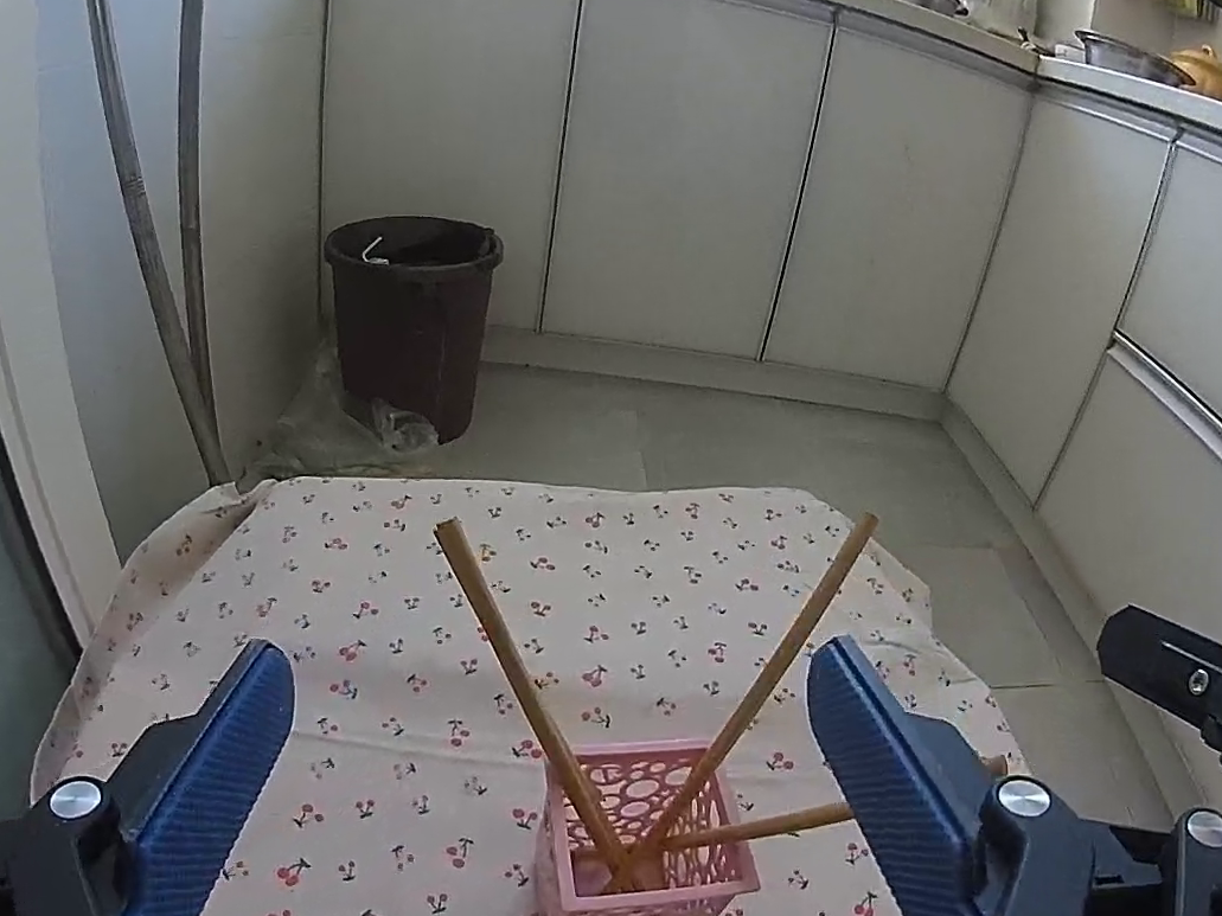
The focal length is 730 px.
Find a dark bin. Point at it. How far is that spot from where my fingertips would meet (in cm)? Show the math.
Where the fingertips would meet: at (554, 647), depth ≈ 13.1 cm
Dark bin: at (407, 280), depth ≈ 92.9 cm
Ahead = object depth - fingertip depth = 92.9 - 13.1 = 79.8 cm
Right of the fingertips ≈ -19.5 cm
Down from the fingertips ≈ -26.7 cm
Straight-line distance = √(ahead² + right² + down²) = √(79.8² + (-19.5)² + (-26.7)²) = 86.4 cm
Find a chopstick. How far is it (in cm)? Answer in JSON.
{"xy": [459, 552], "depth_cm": 25.7}
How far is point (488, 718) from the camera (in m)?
0.41
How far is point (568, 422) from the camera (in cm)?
121.2
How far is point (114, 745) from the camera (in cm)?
34.4
